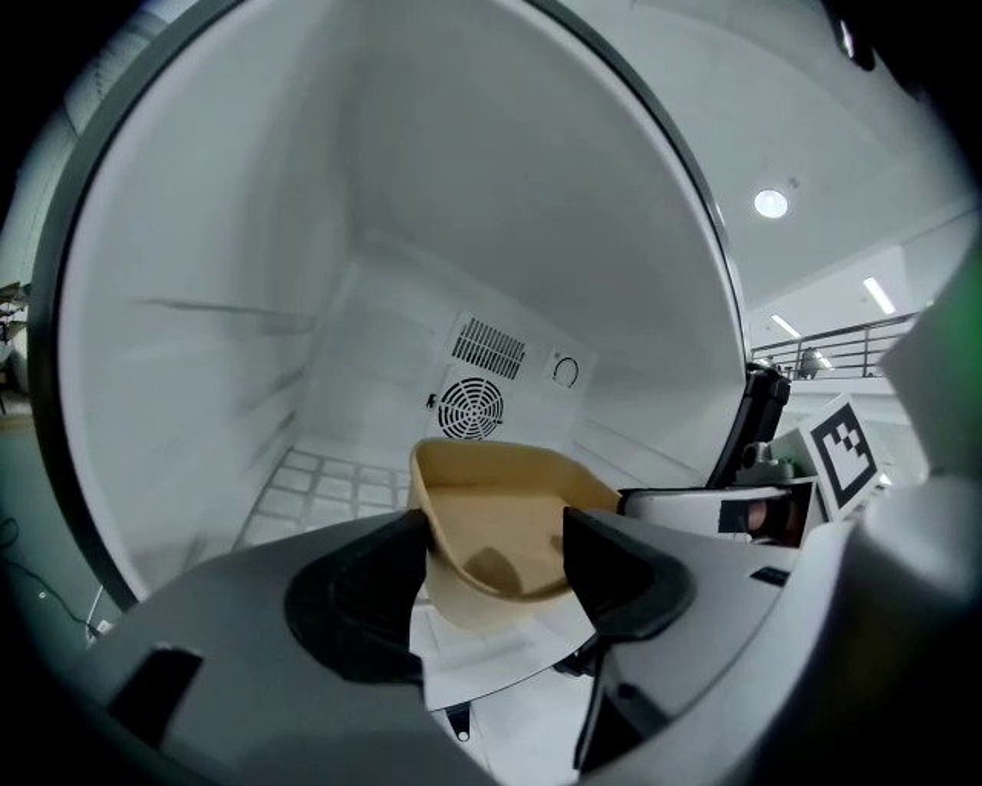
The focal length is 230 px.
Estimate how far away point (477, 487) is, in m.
0.145
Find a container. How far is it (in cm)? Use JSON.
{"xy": [500, 521], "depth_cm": 13.3}
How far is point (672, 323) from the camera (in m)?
0.150
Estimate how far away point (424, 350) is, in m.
0.234
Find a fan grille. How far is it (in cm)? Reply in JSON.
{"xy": [471, 407], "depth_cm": 25.9}
